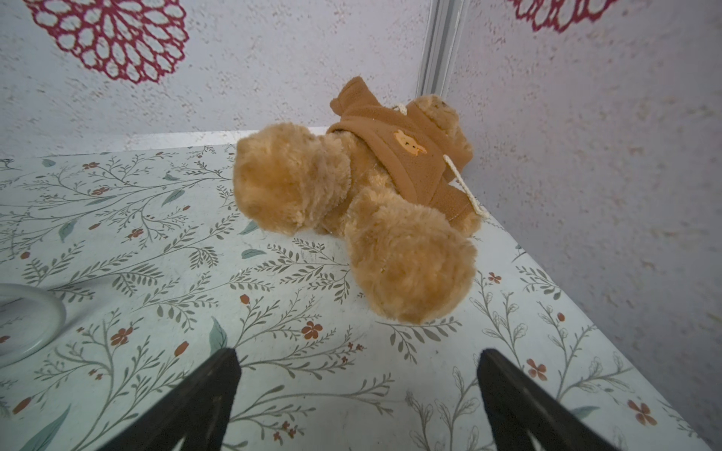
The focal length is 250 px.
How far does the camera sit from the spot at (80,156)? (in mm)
368 millimeters.
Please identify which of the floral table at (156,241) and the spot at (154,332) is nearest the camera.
The spot at (154,332).
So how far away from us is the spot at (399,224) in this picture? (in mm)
148 millimeters.
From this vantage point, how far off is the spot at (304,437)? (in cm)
15.2 centimeters.
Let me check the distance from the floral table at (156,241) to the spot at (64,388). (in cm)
12.6 centimeters.
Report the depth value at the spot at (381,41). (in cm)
44.8 centimeters.
